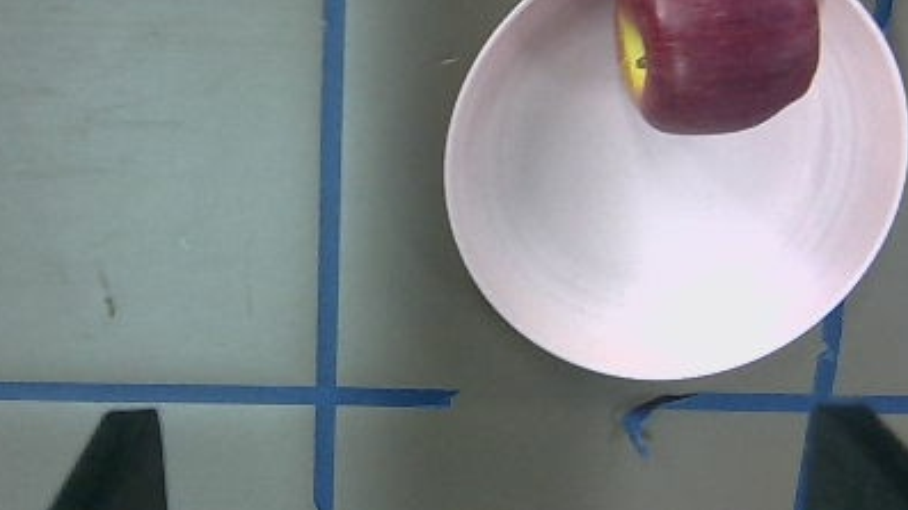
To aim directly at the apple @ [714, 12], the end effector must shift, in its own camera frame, up.
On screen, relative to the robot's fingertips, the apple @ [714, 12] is higher.
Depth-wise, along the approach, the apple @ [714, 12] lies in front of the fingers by 24.6 cm.
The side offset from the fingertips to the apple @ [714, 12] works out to 9.5 cm right.
